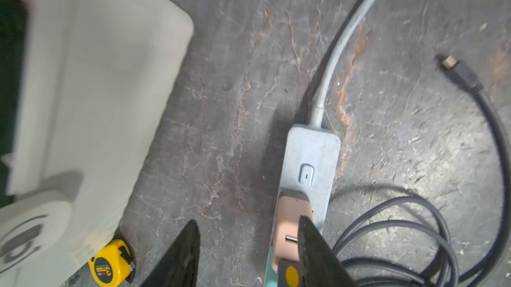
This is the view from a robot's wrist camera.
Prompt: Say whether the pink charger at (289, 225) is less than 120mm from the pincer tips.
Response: yes

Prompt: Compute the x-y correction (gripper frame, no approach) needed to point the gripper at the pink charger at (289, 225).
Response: right 30mm and down 35mm

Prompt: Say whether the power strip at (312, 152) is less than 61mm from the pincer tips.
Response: no

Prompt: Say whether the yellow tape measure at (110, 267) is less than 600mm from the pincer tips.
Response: yes

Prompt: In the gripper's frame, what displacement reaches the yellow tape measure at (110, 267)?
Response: left 182mm, down 195mm and forward 89mm

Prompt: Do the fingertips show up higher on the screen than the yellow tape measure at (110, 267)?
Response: yes

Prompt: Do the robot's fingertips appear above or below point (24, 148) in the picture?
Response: below

